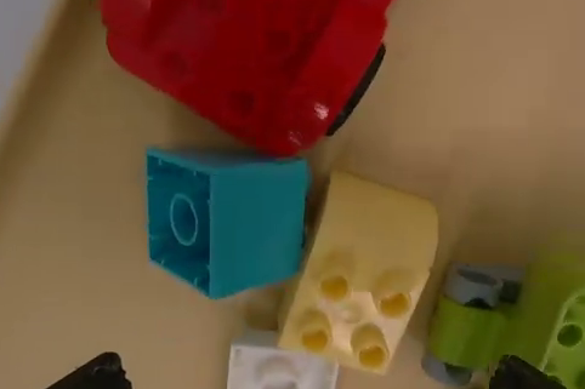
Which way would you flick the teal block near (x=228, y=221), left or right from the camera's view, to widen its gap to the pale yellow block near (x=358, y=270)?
Left.
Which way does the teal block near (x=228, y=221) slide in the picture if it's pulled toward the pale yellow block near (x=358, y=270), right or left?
Right.
